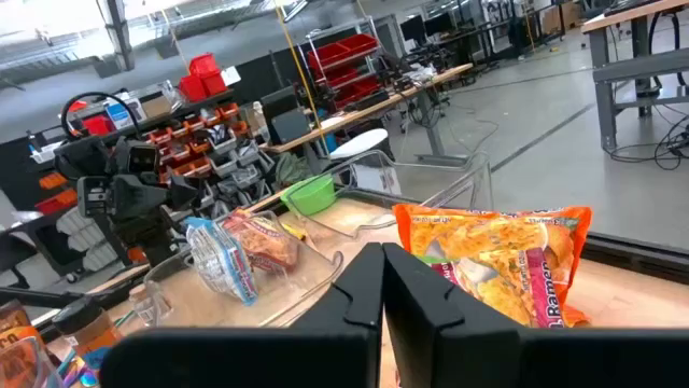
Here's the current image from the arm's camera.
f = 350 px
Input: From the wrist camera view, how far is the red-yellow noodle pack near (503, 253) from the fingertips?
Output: The red-yellow noodle pack near (503, 253) is located 20.1 centimeters from the end effector's fingertips.
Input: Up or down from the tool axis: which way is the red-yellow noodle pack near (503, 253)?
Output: In the gripper's own frame, pointing straight at the red-yellow noodle pack near (503, 253) requires the gripper to move down.
